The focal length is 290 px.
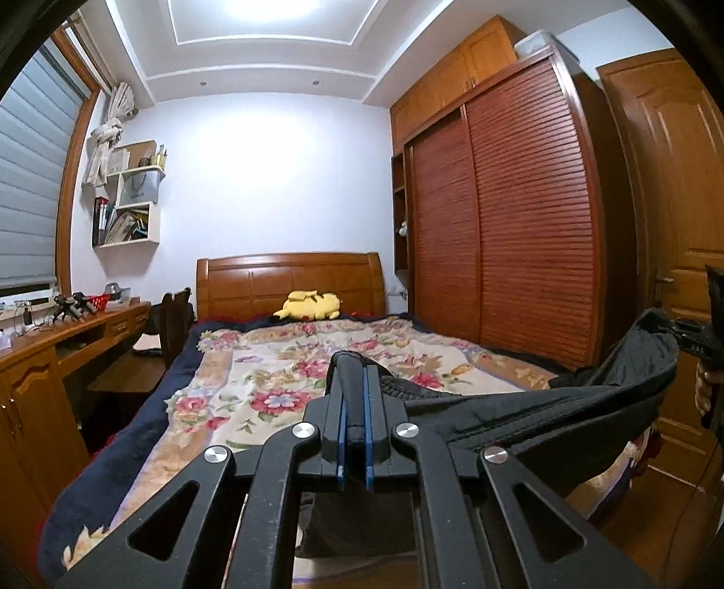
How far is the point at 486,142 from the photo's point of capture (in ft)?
4.04

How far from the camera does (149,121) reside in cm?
153.2

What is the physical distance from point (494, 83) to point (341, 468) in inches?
65.09

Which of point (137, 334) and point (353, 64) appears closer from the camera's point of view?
point (137, 334)

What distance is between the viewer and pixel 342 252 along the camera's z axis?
218.5 cm

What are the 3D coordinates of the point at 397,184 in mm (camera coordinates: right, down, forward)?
(298, -921, 2252)

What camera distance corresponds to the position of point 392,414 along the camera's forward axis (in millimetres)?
86

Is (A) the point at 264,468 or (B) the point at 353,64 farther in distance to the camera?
(B) the point at 353,64

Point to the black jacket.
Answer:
(548, 419)

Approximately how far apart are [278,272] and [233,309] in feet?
1.33

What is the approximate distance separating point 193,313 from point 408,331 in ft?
4.77

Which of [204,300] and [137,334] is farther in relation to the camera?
[204,300]

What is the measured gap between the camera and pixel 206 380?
95.3 cm

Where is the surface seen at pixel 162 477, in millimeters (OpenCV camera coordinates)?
(-420, 380, 397)

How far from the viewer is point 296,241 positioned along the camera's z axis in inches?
81.21

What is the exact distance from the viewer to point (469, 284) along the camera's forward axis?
144.4 centimetres

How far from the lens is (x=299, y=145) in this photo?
2.02 meters

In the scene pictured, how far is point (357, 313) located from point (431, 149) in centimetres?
127.7
